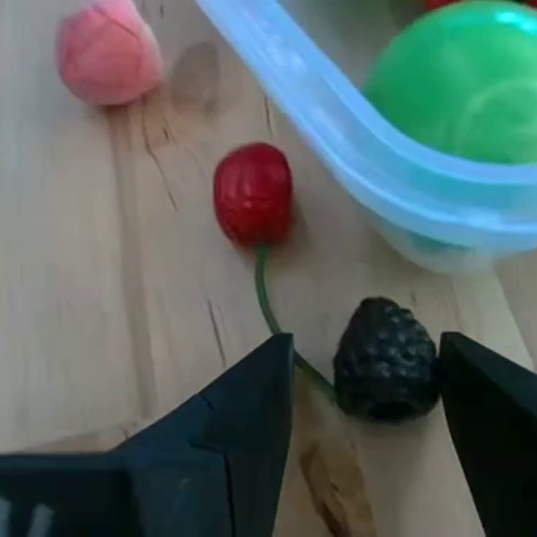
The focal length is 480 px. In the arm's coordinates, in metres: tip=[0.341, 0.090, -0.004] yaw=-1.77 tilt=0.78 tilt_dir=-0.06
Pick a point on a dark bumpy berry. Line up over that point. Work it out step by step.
Dark bumpy berry: at (385, 358)
Going straight down, the gripper lands at: (369, 352)
Error right in the picture ≈ 0.003 m
Error up in the picture ≈ -0.004 m
Picture right, in the arm's axes = (cos(yaw), sin(yaw)) = (cos(-1.77), sin(-1.77)) = (-0.198, -0.980)
Picture up, in the arm's axes = (-sin(yaw), cos(yaw)) = (0.980, -0.198)
Move = error right · picture right + error up · picture up = 0.003 · (-0.198, -0.980) + (-0.004) · (0.980, -0.198) = (-0.005, -0.002) m
Target = tip + move = (0.341, 0.090) + (-0.005, -0.002) = (0.336, 0.088) m
Distance to move = √((-0.005)² + (-0.002)²) = 0.005 m
Already lined up (within 0.02 m)? 0.005 < 0.02, so yes
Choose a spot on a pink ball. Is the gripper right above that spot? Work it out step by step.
Pink ball: at (109, 54)
Going straight down, the gripper lands at: (369, 352)
Error right in the picture ≈ -0.068 m
Error up in the picture ≈ 0.081 m
Picture right, in the arm's axes = (cos(yaw), sin(yaw)) = (cos(-1.77), sin(-1.77)) = (-0.198, -0.980)
Picture up, in the arm's axes = (-sin(yaw), cos(yaw)) = (0.980, -0.198)
Move = error right · picture right + error up · picture up = -0.068 · (-0.198, -0.980) + 0.081 · (0.980, -0.198) = (0.093, 0.051) m
Target = tip + move = (0.341, 0.090) + (0.093, 0.051) = (0.434, 0.141) m
Distance to move = √(0.093² + 0.051²) = 0.106 m
Lined up (within 0.02 m)? 0.106 ≥ 0.02, so no
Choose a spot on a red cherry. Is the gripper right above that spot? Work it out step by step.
Red cherry: at (254, 194)
Going straight down, the gripper lands at: (369, 352)
Error right in the picture ≈ -0.026 m
Error up in the picture ≈ 0.037 m
Picture right, in the arm's axes = (cos(yaw), sin(yaw)) = (cos(-1.77), sin(-1.77)) = (-0.198, -0.980)
Picture up, in the arm's axes = (-sin(yaw), cos(yaw)) = (0.980, -0.198)
Move = error right · picture right + error up · picture up = -0.026 · (-0.198, -0.980) + 0.037 · (0.980, -0.198) = (0.041, 0.018) m
Target = tip + move = (0.341, 0.090) + (0.041, 0.018) = (0.382, 0.108) m
Distance to move = √(0.041² + 0.018²) = 0.045 m
Lined up (within 0.02 m)? 0.045 ≥ 0.02, so no
